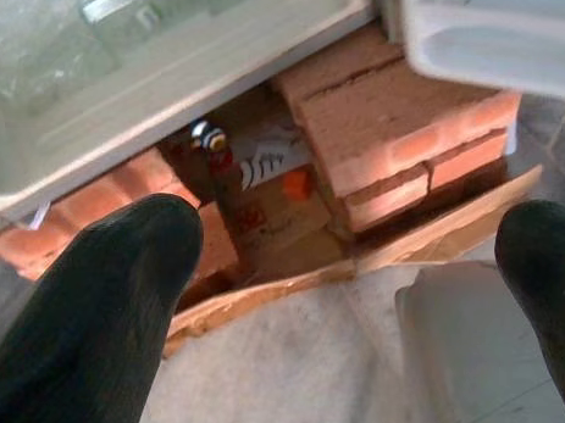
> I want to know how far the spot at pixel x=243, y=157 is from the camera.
704 mm.
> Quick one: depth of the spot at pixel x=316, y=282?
590 mm.
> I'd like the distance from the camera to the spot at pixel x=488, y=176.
539 mm.
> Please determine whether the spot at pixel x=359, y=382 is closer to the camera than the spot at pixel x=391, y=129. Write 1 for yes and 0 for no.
0
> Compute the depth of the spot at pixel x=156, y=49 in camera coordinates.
514 mm.
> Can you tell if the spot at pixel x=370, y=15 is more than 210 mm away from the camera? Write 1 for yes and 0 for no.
1
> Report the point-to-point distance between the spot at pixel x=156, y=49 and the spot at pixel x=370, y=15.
220 mm.
